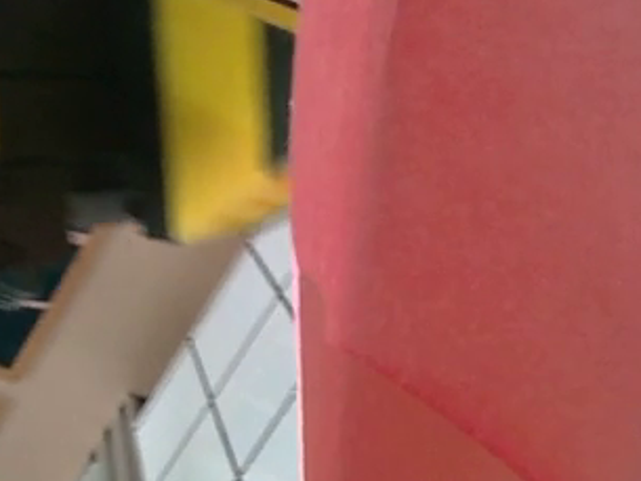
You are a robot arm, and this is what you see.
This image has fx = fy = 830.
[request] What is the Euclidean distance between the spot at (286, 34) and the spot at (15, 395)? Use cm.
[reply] It's about 69.3 cm.
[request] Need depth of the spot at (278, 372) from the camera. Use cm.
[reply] 56.5 cm, roughly.
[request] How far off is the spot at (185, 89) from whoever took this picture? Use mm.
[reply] 177 mm, roughly.
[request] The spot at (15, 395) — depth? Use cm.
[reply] Approximately 75.9 cm.
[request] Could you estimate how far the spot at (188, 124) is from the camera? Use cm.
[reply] Roughly 17.8 cm.
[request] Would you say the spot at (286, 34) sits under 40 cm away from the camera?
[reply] yes
